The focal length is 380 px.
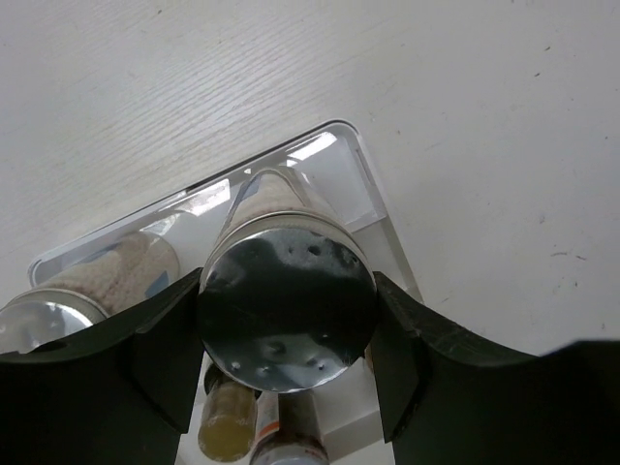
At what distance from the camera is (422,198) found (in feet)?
1.086

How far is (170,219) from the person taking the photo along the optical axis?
310mm

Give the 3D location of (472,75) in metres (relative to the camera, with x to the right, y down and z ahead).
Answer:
(0.141, -0.134, 0.314)

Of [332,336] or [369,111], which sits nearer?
[332,336]

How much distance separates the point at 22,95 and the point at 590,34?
18.26 inches

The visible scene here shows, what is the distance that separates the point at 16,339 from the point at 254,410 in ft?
0.381

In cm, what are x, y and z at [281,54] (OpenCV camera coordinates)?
(-1.7, -14.5, 30.2)

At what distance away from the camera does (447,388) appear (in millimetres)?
64

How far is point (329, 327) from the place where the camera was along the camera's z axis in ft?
0.387

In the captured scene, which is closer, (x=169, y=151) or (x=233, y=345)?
(x=233, y=345)

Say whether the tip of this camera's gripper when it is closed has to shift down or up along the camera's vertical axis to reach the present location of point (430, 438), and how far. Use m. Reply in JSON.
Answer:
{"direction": "down", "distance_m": 0.024}

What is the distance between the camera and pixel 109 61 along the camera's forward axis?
29.4cm

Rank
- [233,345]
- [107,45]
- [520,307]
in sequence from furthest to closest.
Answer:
1. [520,307]
2. [107,45]
3. [233,345]

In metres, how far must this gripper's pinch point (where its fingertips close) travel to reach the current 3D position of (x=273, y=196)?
0.035

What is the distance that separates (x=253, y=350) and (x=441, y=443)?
0.062 metres

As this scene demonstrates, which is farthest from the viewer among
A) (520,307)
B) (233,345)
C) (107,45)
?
(520,307)

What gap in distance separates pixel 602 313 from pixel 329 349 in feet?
1.228

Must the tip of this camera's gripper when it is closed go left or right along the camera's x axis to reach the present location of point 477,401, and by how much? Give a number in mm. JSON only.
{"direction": "right", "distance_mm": 30}

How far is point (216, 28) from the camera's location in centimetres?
29.5

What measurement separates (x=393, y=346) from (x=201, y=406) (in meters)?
0.297

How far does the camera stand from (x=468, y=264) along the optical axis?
34.5 centimetres

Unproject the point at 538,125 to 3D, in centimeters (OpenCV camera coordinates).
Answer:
(20.4, -9.6, 32.6)

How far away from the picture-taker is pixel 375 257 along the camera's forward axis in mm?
332

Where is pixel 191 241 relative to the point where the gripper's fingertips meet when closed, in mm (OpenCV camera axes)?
(-87, -12, 167)

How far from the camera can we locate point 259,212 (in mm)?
130

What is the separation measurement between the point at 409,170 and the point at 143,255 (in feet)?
0.732

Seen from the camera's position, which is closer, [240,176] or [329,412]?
[240,176]
